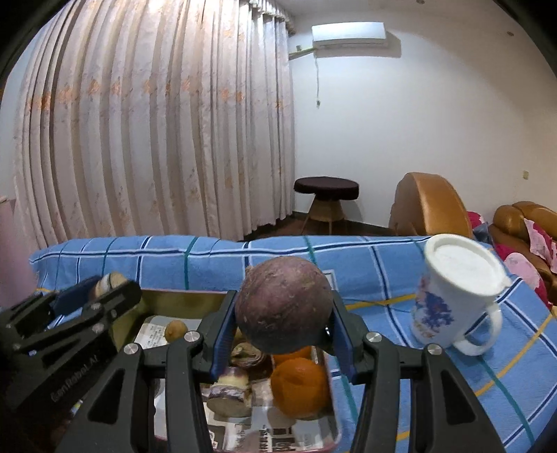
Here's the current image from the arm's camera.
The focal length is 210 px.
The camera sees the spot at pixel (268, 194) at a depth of 2.03 m.
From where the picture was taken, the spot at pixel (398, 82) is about 1.48 m away.
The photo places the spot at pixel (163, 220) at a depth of 1.14 m.
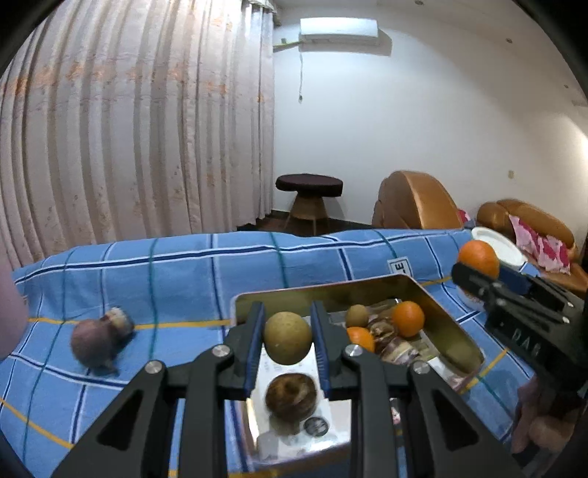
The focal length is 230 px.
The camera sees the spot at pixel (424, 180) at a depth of 1.12 m.
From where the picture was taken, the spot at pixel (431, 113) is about 1.63 m away.
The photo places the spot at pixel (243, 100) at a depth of 1.58 m.
